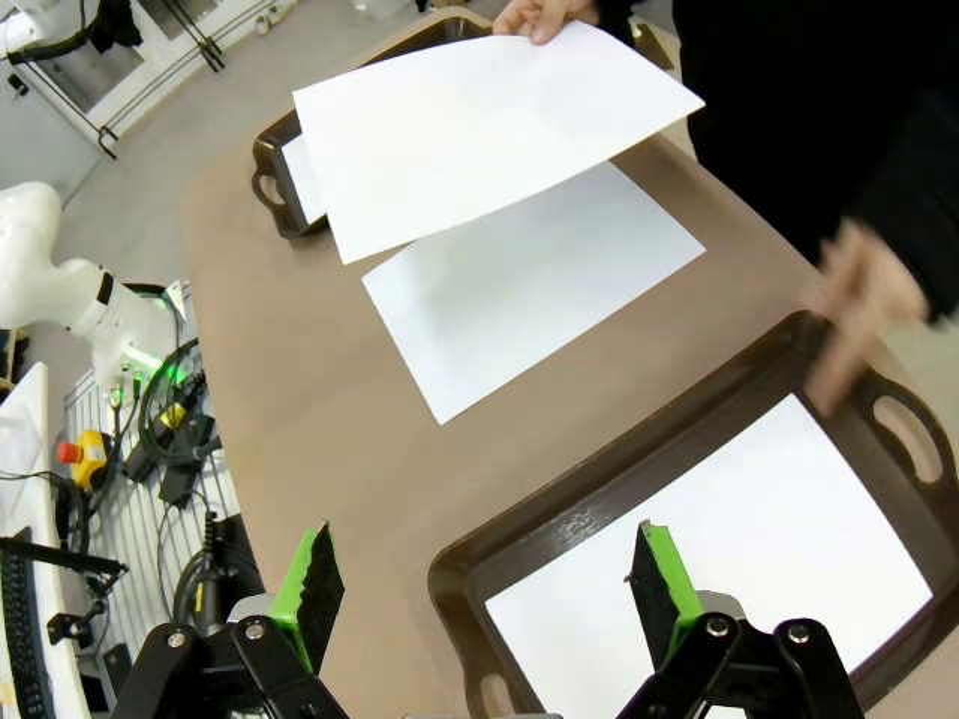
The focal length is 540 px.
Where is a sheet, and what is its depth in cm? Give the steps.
Location: (487, 295)
Opposite edges: (400, 351), (646, 195)
Apparent span = √((646 − 400)² + (351 − 195)²) = 291 px
Real span ≈ 29.4 cm
Depth = focal length × real span / apparent span = 540 × 29.4 / 291 = 54.6 cm
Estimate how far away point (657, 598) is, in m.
0.110
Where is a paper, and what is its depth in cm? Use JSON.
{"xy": [435, 138], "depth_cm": 38.9}
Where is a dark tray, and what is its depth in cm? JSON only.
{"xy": [691, 427], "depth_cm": 40.5}
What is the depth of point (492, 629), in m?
0.390
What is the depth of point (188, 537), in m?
0.690
